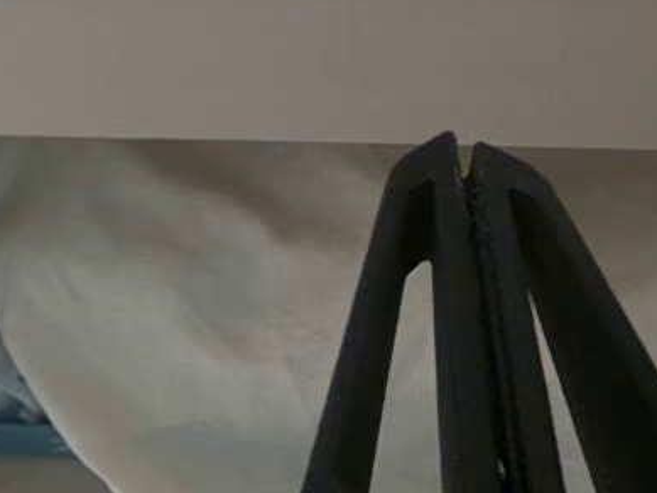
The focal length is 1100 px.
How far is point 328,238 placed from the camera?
2.300ft

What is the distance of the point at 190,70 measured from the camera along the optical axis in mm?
434

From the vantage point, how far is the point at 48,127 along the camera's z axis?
0.465 meters

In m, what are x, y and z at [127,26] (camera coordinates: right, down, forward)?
(-0.076, -0.084, 0.418)

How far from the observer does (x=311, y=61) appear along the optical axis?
0.424 m

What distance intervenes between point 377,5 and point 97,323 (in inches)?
15.57

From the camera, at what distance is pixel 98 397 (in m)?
0.739

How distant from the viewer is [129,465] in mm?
738

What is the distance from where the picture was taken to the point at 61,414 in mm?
734

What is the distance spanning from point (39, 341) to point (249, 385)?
14.2cm

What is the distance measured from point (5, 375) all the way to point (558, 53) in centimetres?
52.2

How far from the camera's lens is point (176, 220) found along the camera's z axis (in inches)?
28.61

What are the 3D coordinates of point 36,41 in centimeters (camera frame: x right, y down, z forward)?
(-11.2, -8.0, 42.9)

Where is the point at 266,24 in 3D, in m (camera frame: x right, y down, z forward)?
(-0.023, -0.084, 0.412)

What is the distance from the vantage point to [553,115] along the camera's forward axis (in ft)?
1.421

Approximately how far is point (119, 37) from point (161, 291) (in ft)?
1.044
